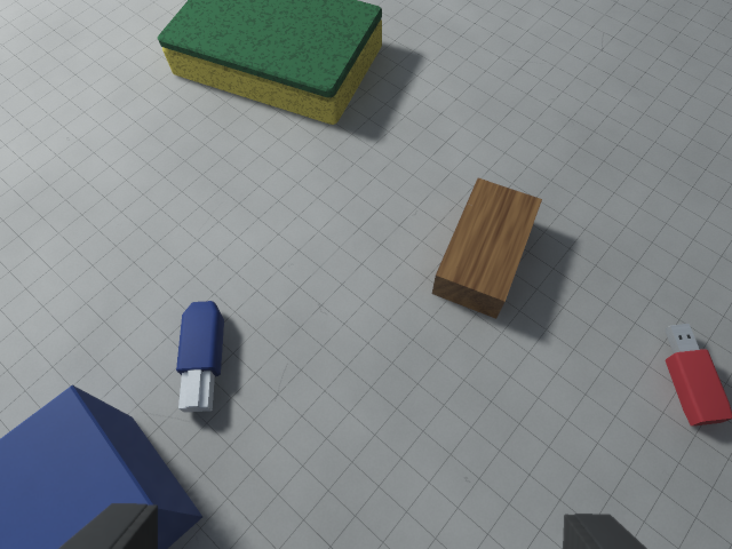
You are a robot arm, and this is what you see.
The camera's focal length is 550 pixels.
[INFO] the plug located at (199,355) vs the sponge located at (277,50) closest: the plug
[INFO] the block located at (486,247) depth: 0.24 metres
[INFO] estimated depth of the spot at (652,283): 0.25 metres
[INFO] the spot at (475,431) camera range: 0.22 metres
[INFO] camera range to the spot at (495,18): 0.33 metres
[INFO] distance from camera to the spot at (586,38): 0.32 metres
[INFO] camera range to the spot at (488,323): 0.24 metres
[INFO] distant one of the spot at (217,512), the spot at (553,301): the spot at (553,301)
